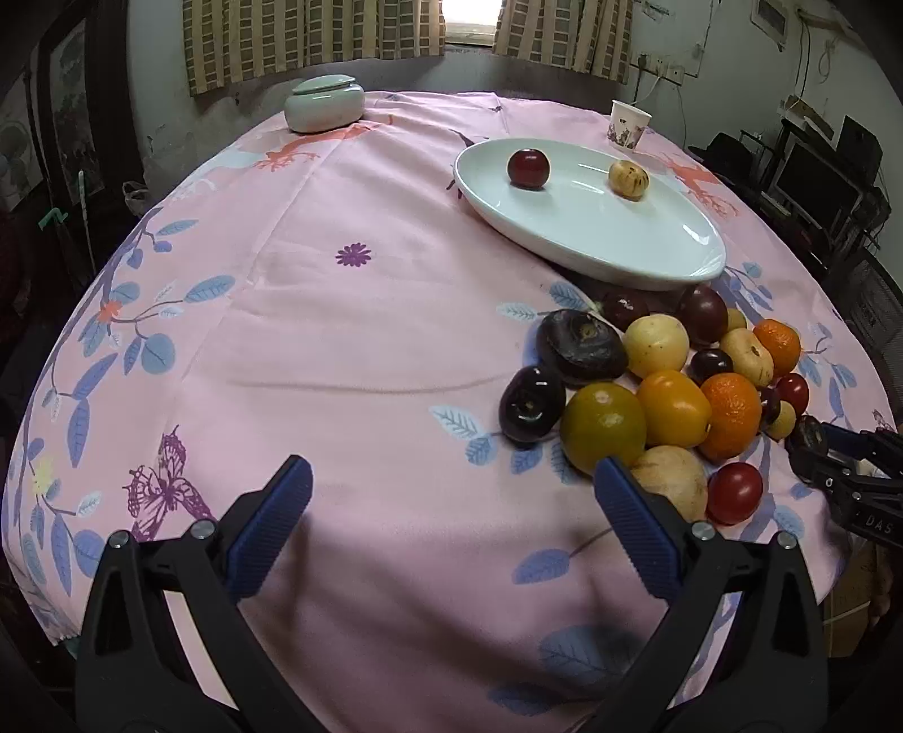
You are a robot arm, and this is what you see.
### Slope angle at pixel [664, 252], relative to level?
2°

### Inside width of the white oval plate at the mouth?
24 cm

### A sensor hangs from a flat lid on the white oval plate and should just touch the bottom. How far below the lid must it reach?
3 cm

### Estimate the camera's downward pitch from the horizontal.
54°

